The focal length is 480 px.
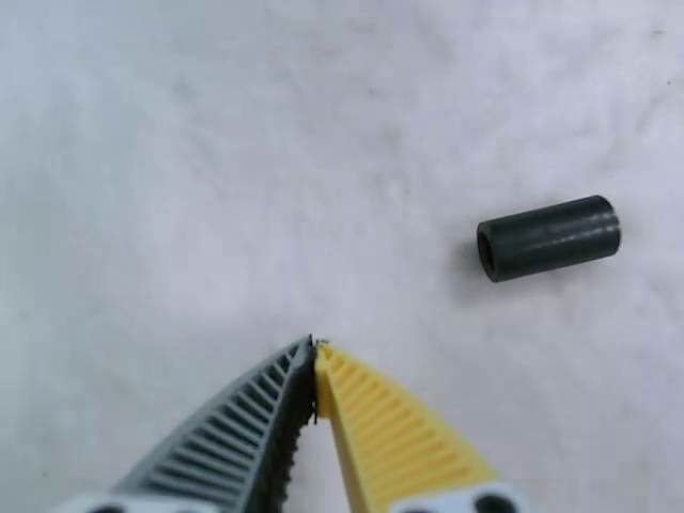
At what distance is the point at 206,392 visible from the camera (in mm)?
144

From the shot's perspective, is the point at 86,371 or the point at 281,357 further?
the point at 86,371

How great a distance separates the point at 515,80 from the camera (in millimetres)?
156

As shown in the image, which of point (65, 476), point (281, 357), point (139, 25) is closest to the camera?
point (281, 357)

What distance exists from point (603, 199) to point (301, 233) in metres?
0.09

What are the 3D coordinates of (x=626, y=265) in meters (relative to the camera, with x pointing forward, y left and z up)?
(0.142, -0.083, -0.002)

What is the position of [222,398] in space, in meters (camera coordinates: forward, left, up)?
(0.099, 0.025, -0.029)

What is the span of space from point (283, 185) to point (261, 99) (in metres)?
0.03

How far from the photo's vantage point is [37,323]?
0.500ft

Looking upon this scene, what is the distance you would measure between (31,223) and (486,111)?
153 millimetres

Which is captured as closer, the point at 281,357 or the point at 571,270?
the point at 281,357

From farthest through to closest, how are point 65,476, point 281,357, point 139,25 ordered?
point 139,25 > point 65,476 > point 281,357

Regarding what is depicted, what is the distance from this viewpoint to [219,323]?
14.8cm

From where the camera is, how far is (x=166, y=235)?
0.508 ft

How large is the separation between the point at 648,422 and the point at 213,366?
124 mm

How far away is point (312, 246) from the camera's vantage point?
15.0cm

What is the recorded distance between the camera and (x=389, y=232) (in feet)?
0.49

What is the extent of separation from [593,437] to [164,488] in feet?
0.37

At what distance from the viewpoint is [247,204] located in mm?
155

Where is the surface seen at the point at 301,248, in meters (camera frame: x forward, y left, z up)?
(0.150, 0.013, 0.003)

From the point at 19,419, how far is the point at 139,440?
1.53 inches

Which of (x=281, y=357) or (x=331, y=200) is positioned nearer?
(x=281, y=357)

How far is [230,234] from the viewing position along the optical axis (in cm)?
15.3
